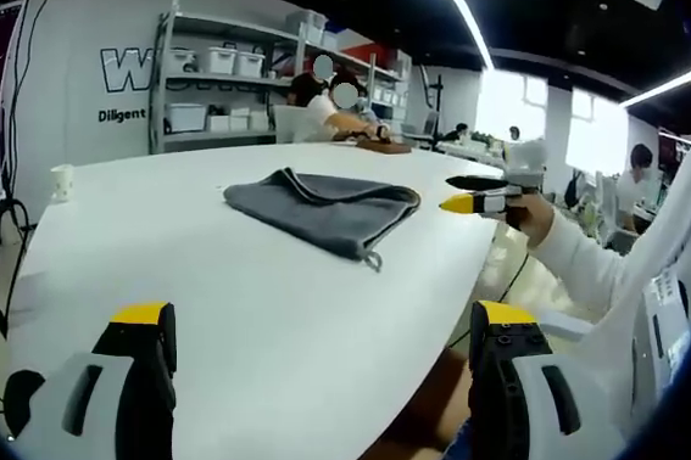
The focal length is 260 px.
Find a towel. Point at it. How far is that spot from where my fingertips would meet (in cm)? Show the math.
Where the fingertips would meet: pixel (314, 292), depth: about 12.4 cm
Towel: pixel (321, 206), depth: about 53.9 cm
Forward = object depth - fingertip depth = 53.9 - 12.4 = 41.5 cm
Right of the fingertips: about 0.6 cm
Down from the fingertips: about -2.3 cm
Distance = sqrt(forward^2 + right^2 + down^2) = sqrt(41.5^2 + 0.6^2 + (-2.3)^2) = 41.6 cm
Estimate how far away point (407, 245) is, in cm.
43.1
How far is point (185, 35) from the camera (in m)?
2.134
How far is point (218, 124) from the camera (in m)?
2.509
